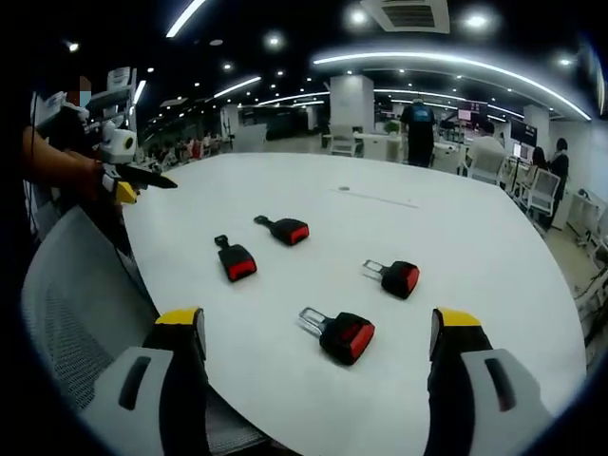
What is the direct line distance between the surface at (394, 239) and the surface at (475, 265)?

18.2 cm

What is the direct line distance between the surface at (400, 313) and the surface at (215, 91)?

676.4 cm

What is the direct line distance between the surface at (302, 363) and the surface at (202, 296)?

18.3 cm

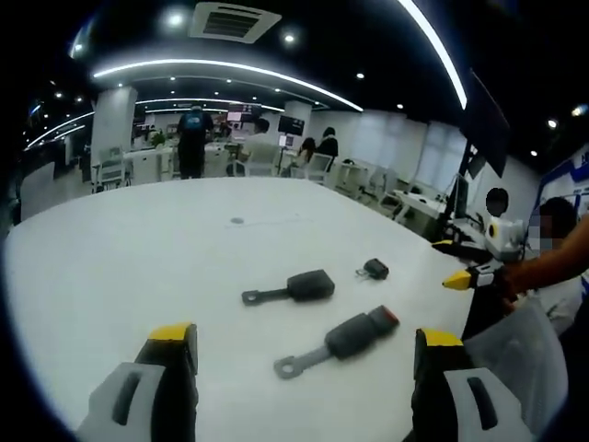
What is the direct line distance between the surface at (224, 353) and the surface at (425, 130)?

518.6 cm

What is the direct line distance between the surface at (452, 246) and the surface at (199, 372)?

46.4 cm

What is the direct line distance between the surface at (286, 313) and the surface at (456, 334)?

35.6 cm

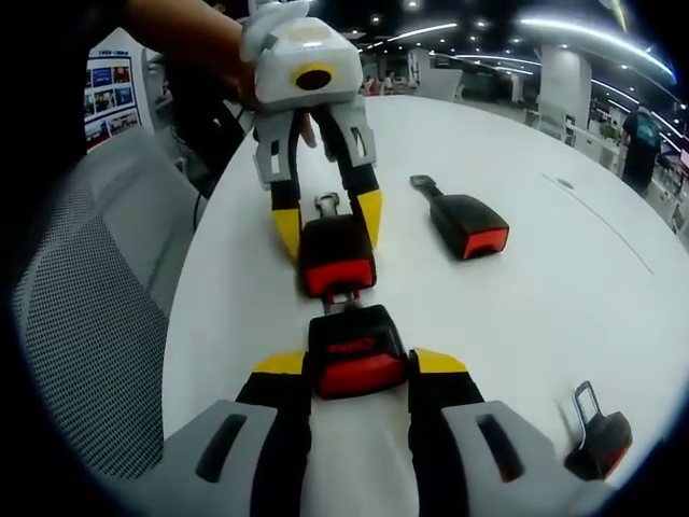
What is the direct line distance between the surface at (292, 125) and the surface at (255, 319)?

16.5 cm

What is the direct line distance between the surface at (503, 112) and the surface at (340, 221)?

498.3 cm

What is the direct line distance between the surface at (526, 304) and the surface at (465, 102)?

512.3 cm

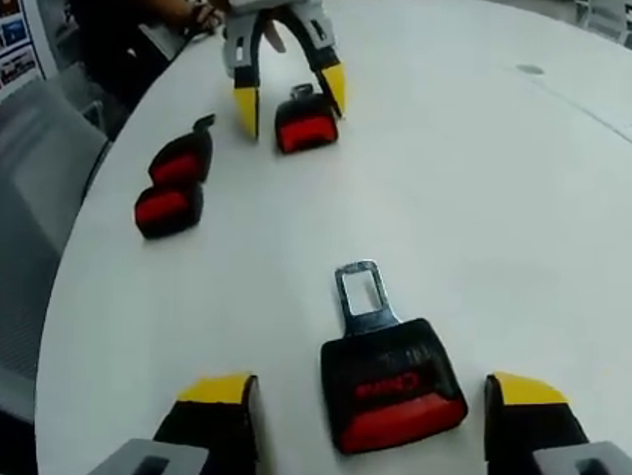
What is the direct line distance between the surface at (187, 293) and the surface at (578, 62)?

68.2 cm

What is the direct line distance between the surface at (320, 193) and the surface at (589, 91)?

40.8 cm

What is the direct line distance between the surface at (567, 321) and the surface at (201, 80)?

70.2 cm

